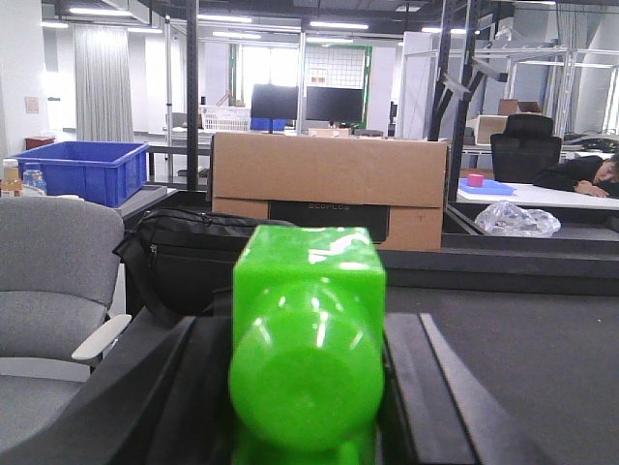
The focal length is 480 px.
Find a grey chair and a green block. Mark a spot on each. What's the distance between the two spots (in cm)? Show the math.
Grey chair: at (49, 263), depth ≈ 120.0 cm
Green block: at (307, 378), depth ≈ 7.7 cm
Difference in the image plane ≈ 62.0 cm
Depth difference = 120.0 - 7.7 = 112.3 cm
Straight-line distance = √(difference in the image plane² + depth difference²) = √(62.0² + 112.3²) = 128.3 cm
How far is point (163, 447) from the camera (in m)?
0.07
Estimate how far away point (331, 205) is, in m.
0.94
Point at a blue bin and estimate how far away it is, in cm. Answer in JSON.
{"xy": [82, 170], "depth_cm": 147.7}
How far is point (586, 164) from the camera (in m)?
2.40
